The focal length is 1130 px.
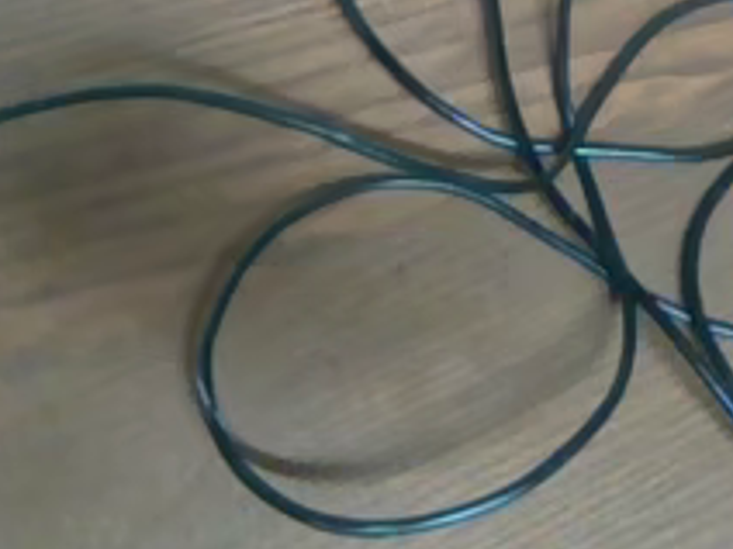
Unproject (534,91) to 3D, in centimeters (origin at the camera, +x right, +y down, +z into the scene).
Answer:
(6.3, -6.8, 41.1)

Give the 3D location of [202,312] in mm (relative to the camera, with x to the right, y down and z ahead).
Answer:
(-51, 12, 373)

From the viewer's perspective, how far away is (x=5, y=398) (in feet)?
1.178

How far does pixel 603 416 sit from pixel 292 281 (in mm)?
112

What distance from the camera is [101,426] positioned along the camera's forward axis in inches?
14.13

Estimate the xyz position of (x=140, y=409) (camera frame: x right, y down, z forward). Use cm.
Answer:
(-6.8, 4.1, 36.2)

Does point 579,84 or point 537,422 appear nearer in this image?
point 537,422

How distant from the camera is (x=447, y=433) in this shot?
0.367 m

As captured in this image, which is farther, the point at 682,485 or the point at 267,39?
the point at 267,39

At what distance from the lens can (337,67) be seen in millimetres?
406

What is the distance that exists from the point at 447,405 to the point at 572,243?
0.073 meters

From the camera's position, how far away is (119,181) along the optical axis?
0.385 metres

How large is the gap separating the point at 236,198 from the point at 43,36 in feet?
0.293

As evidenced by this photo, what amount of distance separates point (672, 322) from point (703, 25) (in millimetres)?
128

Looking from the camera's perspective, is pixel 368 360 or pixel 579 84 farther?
pixel 579 84

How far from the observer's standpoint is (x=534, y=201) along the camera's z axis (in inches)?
15.58

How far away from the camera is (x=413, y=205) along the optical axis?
39.2 centimetres

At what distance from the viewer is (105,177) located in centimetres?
38.5

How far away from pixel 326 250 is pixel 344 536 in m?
0.093

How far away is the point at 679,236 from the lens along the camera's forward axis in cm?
39.7

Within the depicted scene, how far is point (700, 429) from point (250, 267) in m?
0.160
